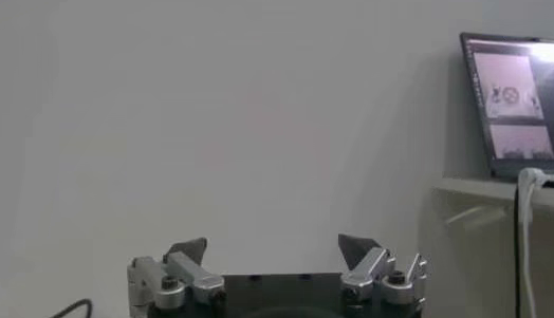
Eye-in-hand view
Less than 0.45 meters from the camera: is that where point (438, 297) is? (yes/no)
no
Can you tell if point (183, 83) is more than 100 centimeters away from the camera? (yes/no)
no
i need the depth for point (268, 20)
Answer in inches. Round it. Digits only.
24
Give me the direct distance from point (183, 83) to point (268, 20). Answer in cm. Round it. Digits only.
19
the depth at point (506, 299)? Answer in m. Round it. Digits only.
0.68
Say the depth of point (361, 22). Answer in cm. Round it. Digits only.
67
